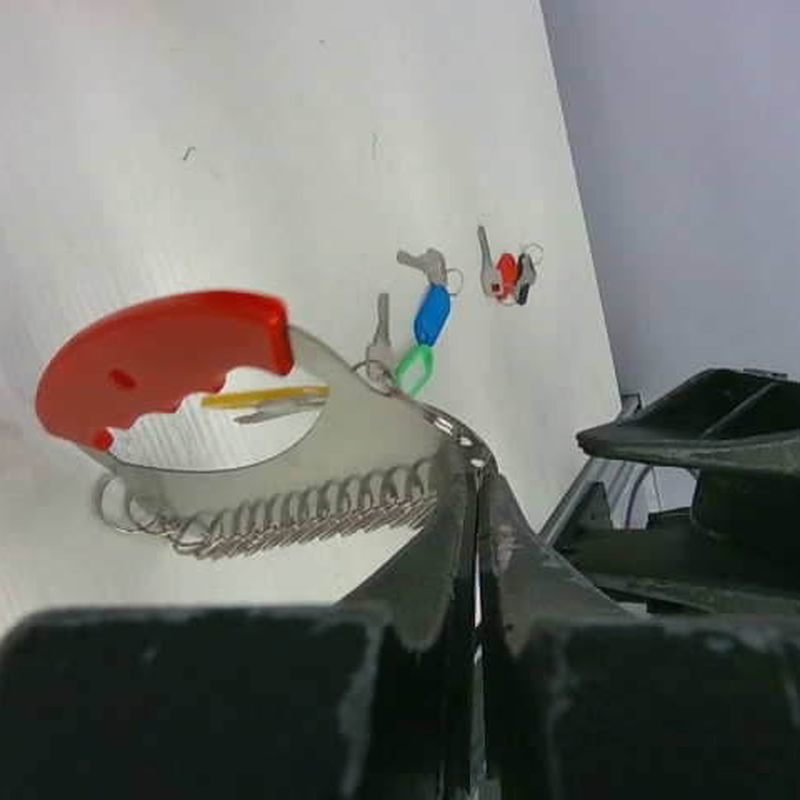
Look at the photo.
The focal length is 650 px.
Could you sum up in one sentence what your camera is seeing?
My dark gripper is over a pale tabletop, at the end of a metal holder with a red handle and a row of keys hanging from it, with a few more keys and coloured tags lying nearby.
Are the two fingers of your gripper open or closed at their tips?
Closed, or nearly so
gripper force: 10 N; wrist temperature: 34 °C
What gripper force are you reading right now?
10 N
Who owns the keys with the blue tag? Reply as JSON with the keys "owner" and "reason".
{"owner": null, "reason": "The photo doesn't show who the keys belong to."}
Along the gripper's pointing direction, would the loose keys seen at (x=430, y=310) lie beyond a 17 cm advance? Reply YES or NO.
YES
